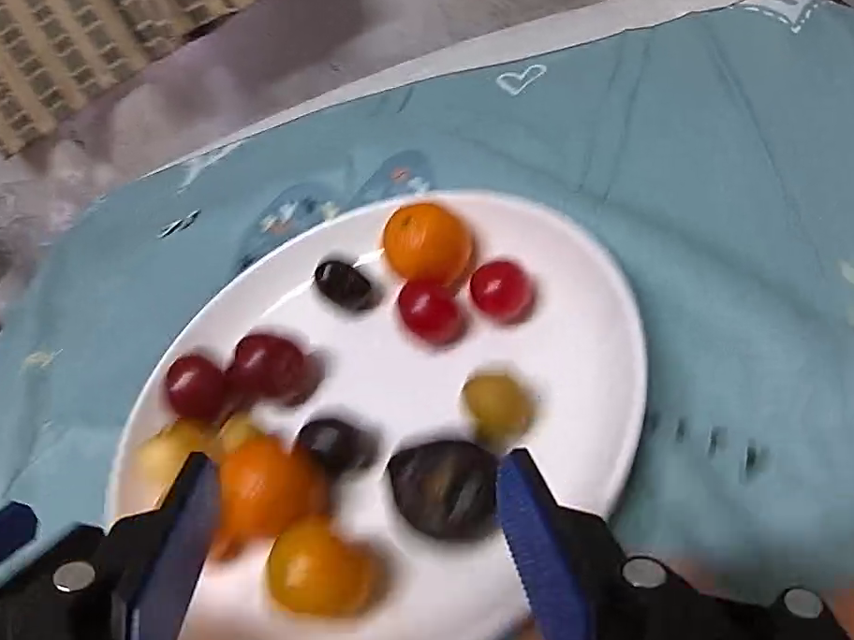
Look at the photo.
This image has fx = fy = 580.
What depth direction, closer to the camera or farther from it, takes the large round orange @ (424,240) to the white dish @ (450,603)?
closer
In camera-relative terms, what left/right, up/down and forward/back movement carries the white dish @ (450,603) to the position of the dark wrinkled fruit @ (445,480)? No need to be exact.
left by 0.00 m, up by 0.04 m, forward by 0.01 m
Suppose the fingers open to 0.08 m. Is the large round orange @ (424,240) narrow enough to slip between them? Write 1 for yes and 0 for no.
1
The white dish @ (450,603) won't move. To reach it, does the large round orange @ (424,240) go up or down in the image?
down
